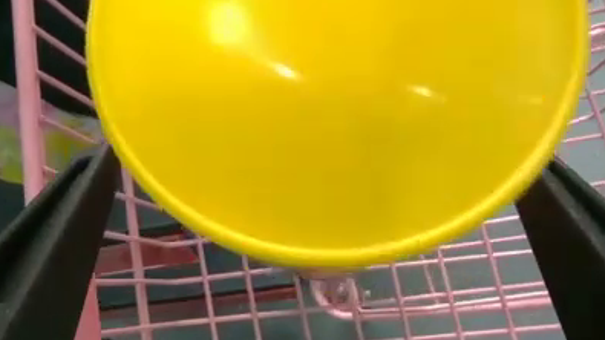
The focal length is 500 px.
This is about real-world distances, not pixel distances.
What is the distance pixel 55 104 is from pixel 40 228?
0.259 meters

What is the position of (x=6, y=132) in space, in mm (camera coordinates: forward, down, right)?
(328, -25, -198)

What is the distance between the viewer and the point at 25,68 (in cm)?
19.1

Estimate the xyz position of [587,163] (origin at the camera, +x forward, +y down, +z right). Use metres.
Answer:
(0.847, -0.011, 0.456)

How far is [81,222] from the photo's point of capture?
0.102m

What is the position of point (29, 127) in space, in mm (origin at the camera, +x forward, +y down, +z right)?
(186, -16, -103)

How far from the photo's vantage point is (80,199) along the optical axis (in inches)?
3.98

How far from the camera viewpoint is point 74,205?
0.099m

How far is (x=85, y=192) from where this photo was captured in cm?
10.4

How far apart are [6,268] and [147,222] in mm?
338

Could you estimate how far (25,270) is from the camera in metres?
0.085

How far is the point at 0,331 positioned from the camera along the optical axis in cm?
7.2

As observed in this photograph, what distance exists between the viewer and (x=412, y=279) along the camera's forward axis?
0.773 meters

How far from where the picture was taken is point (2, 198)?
1.421 feet
